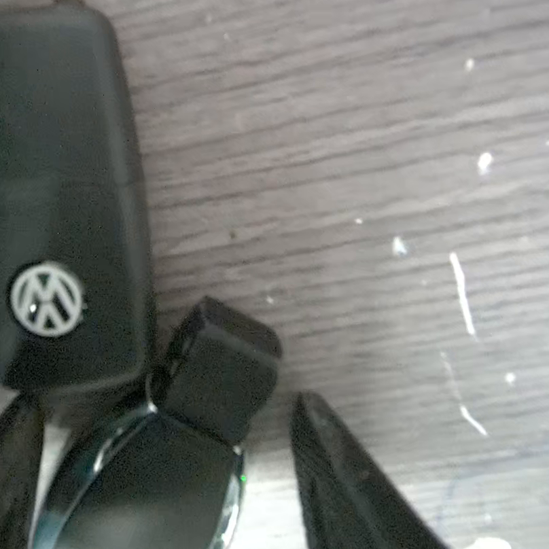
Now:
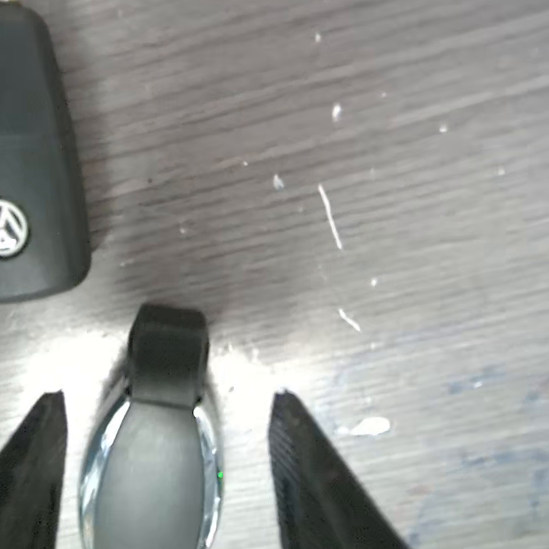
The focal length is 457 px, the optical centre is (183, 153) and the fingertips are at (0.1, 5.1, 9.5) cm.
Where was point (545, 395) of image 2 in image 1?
out of view
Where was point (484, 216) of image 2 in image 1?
out of view
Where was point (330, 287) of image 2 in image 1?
[453, 381]
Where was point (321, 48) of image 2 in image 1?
[472, 78]
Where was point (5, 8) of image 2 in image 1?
[64, 7]
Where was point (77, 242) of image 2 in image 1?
[143, 318]
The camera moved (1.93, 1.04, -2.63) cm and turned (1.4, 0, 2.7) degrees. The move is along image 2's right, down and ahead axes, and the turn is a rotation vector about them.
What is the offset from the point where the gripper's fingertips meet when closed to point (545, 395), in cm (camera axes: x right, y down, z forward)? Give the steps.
Match in image 1: out of view, so can't triangulate
Depth ≈ 12.0 cm
Right of the camera ≈ 9.6 cm
Down from the camera ≈ 5.9 cm
From the fingertips = (right, down, depth) - fingertips = (9.6, 5.9, 12.0) - (0.1, 5.1, 9.5) = (9.5, 0.8, 2.5) cm
If I closed now, would that point be between the fingertips? no
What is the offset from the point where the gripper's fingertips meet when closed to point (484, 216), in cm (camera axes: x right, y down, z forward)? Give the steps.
Match in image 1: out of view, so can't triangulate
Depth ≈ 11.4 cm
Right of the camera = (x - centre x) * depth / focal length = (484 - 183) * 11.4 / 457 = 7.5 cm
Down from the camera = (y - centre y) * depth / focal length = (216 - 153) * 11.4 / 457 = 1.6 cm
From the fingertips = (right, down, depth) - fingertips = (7.5, 1.6, 11.4) - (0.1, 5.1, 9.5) = (7.4, -3.5, 1.9) cm
If I closed now, would that point be between the fingertips? no
